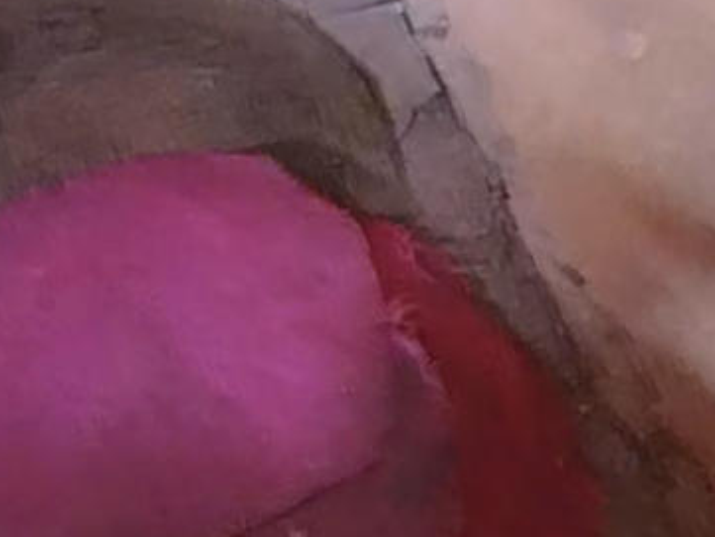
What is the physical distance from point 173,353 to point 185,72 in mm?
311

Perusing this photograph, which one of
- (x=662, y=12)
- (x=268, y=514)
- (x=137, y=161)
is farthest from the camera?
(x=137, y=161)

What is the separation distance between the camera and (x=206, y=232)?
928mm

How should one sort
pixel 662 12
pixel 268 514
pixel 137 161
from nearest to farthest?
pixel 662 12, pixel 268 514, pixel 137 161

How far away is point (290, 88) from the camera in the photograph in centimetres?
103.5

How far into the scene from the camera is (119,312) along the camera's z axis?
876 mm

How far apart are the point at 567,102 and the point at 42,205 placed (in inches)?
15.68

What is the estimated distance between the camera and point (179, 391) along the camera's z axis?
84.7 centimetres

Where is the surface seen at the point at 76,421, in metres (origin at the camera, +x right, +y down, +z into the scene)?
(-0.195, 0.106, 0.833)

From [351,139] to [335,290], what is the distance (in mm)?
153

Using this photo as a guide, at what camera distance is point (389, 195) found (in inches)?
37.97

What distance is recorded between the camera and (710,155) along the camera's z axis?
0.72 m

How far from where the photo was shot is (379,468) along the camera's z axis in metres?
0.83

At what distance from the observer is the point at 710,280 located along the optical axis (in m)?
0.74

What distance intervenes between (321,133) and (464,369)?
0.24 m

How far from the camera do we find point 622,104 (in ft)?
2.60

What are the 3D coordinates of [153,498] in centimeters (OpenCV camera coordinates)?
(-13.7, 15.4, 81.1)

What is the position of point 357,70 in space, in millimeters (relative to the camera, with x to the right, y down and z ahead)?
(-1, -171, 1054)

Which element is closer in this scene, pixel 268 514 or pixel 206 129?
pixel 268 514

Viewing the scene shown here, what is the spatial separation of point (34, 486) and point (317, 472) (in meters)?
0.19

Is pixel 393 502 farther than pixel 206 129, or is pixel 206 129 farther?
pixel 206 129

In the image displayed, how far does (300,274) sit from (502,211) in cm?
16.5

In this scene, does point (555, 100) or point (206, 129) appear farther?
point (206, 129)
